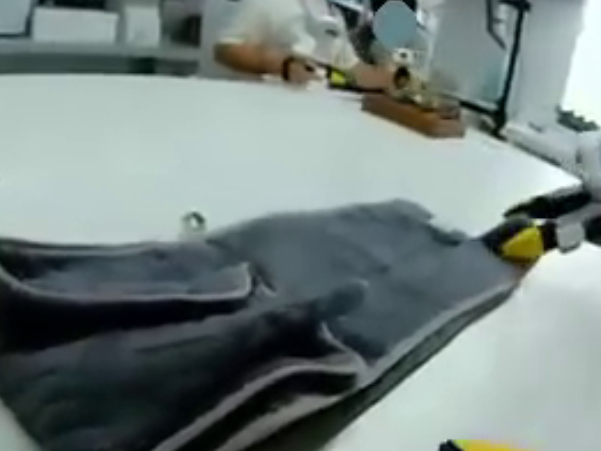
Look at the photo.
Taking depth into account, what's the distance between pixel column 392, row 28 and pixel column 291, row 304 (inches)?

About 78.4 inches.

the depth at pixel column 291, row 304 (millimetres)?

About 221 millimetres.

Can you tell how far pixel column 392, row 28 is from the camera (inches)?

About 77.3 inches.

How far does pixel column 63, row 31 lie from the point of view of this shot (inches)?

About 80.9 inches.

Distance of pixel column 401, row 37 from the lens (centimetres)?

About 195.6 centimetres.

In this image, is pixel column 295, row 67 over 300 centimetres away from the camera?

No.

